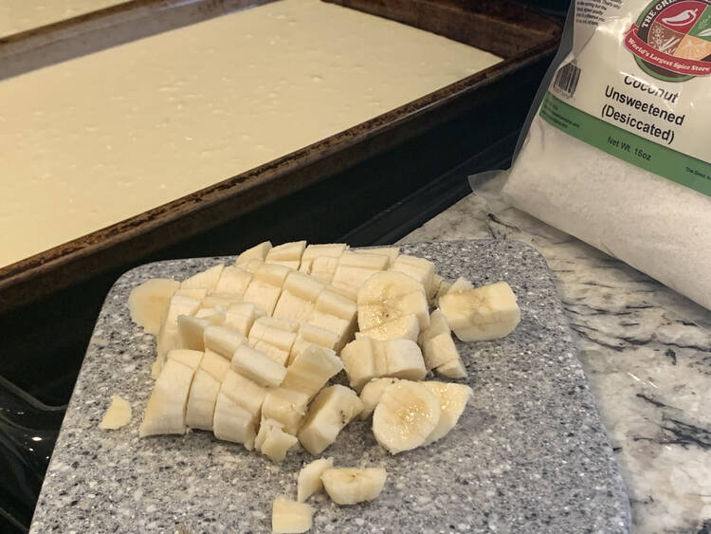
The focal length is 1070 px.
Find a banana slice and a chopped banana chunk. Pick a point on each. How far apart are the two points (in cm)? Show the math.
Banana slice: pixel (171, 395), depth ≈ 37.9 cm
Chopped banana chunk: pixel (354, 484), depth ≈ 35.6 cm
Offset in the image plane ≈ 7.0 cm
Depth offset = 37.9 - 35.6 = 2.3 cm
Distance = √(offset in the image plane² + depth offset²) = √(7.0² + 2.3²) = 7.4 cm
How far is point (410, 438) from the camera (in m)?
0.372
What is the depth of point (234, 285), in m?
0.417
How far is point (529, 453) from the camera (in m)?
0.374
